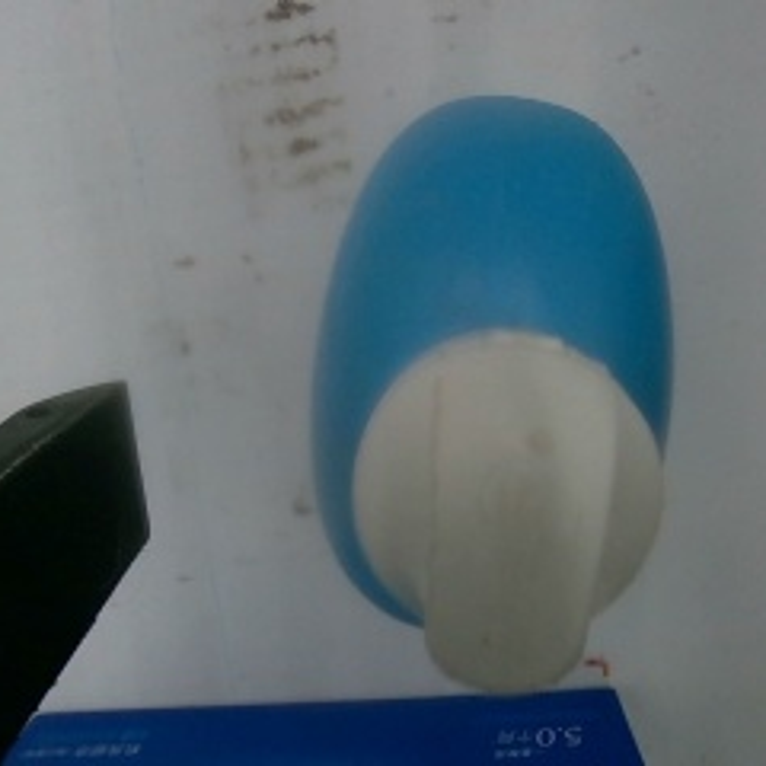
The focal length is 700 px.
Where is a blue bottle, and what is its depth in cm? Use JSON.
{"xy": [493, 378], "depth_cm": 7.0}
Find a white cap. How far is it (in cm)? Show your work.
Position in the image: (509, 461)
Edge pixels: (422, 618), (590, 362)
Apparent size = sqrt((590 - 422)^2 + (618 - 362)^2) = 306 px
True size: about 3.1 cm
Depth = focal length * true size / apparent size = 700 * 3.1 / 306 = 7.1 cm
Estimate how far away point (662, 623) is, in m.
0.276
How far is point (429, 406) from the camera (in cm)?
7.1
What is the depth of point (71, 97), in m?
0.246
